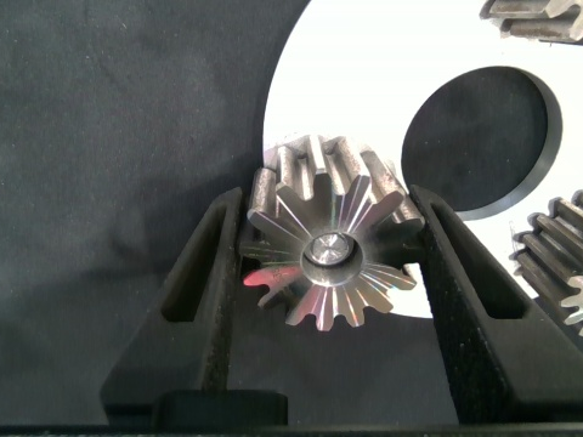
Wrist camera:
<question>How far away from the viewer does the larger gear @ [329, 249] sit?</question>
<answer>108mm</answer>
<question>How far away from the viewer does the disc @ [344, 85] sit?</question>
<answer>116mm</answer>
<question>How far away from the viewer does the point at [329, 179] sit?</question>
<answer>96mm</answer>
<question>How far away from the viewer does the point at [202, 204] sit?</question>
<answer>139mm</answer>
